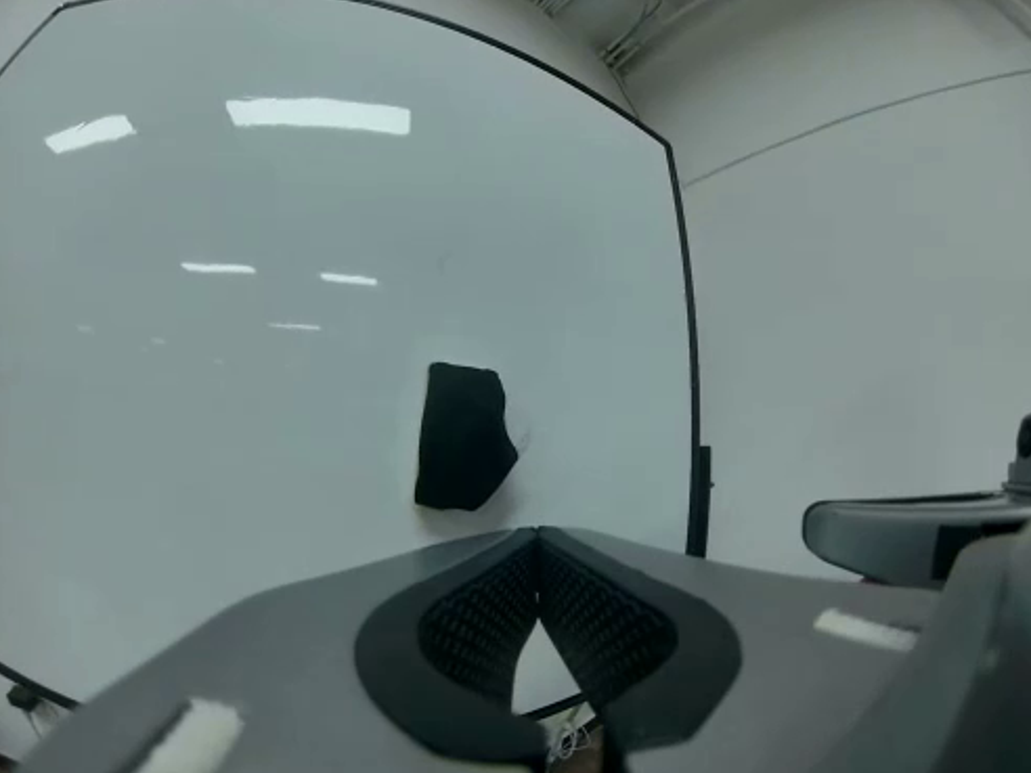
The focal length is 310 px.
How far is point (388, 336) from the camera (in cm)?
23.6
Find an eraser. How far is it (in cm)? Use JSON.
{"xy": [464, 438], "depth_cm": 22.7}
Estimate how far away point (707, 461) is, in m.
0.42
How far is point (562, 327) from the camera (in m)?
0.33
